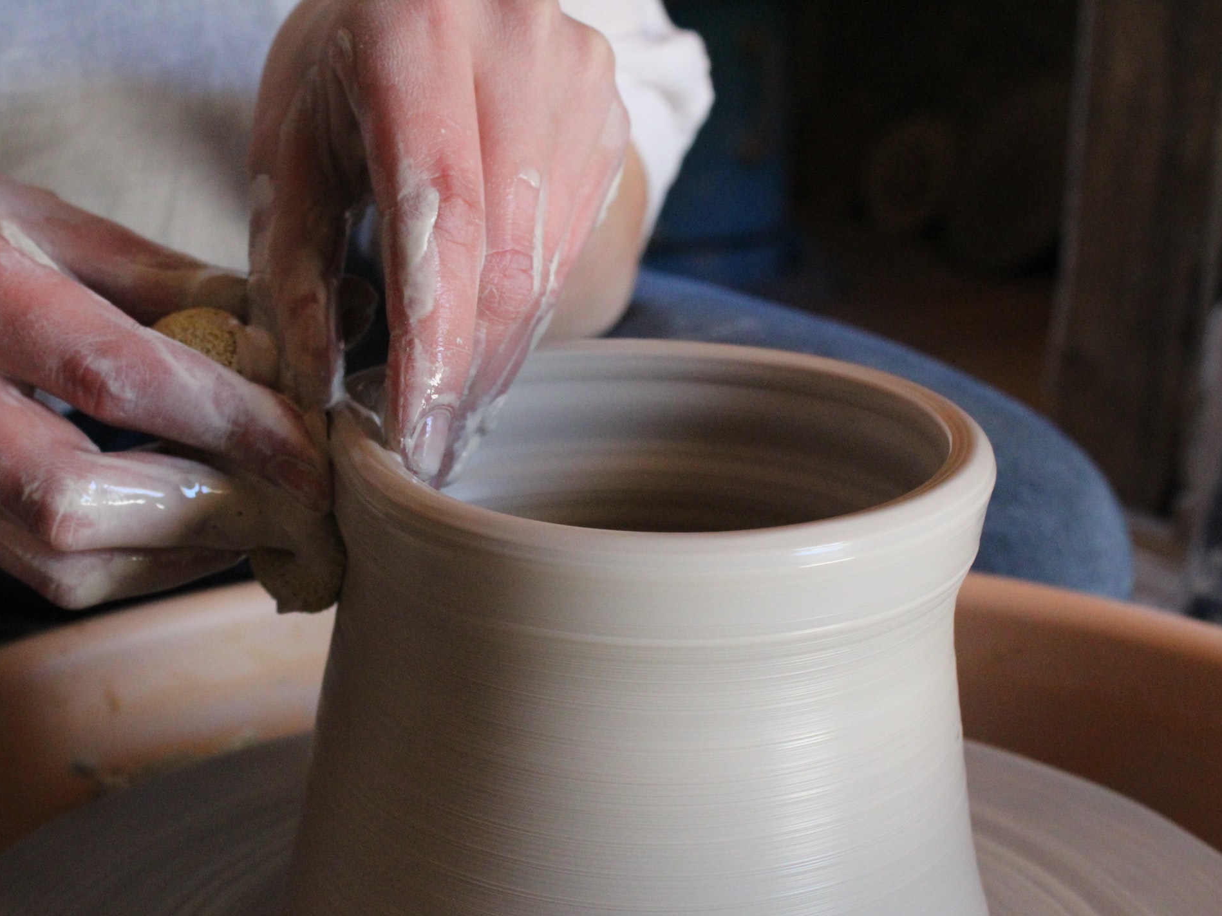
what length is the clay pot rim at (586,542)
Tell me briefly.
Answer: Taking its longest dimension, the clay pot rim at (586,542) measures about 5.9 inches.
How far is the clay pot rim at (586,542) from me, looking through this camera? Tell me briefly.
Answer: Looking through the camera, the clay pot rim at (586,542) is about 18.8 inches away.
